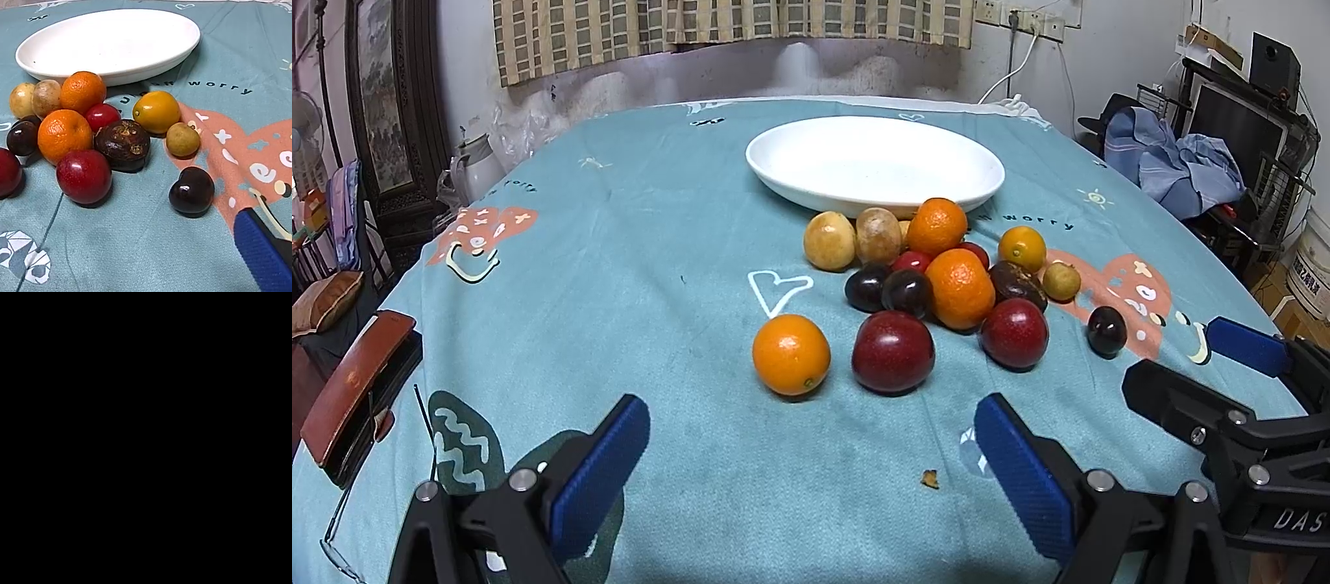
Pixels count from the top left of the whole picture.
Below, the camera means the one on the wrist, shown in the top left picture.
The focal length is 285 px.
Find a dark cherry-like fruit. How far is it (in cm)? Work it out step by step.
Position in the image: (191, 191)
Edges: (180, 214), (206, 171)
Apparent size = sqrt((206 - 180)**2 + (214 - 171)**2) = 50 px
Physical size ~ 3.3 cm
Depth = focal length * physical size / apparent size = 285 * 3.3 / 50 = 18.8 cm
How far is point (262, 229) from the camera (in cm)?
8.6
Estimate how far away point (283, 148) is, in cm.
21.0
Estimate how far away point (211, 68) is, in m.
0.336
